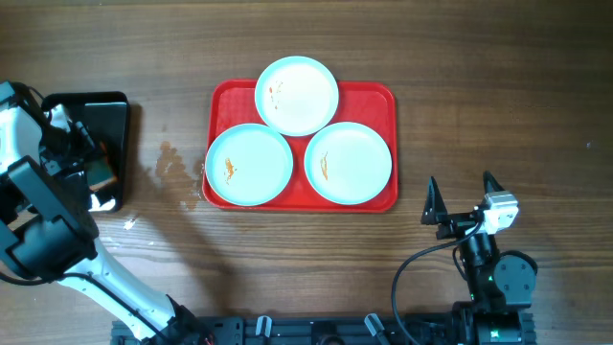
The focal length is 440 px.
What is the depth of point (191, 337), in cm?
73.5
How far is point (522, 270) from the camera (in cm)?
58.9
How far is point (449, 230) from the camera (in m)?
0.68
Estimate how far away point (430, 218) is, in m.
0.70
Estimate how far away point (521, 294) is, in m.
0.58
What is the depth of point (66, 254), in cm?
52.4
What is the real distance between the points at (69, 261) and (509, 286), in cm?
56.9
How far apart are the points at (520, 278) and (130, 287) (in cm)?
53.3
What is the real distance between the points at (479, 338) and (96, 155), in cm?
73.5
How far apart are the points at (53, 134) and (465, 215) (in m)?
0.69
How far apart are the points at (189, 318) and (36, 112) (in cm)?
39.8
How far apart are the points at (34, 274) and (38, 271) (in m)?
0.005
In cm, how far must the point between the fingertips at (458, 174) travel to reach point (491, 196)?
7.0
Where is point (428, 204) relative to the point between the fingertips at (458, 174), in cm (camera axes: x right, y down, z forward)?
-5.3, 5.0, -0.9
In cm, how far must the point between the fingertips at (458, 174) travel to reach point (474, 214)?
8.6
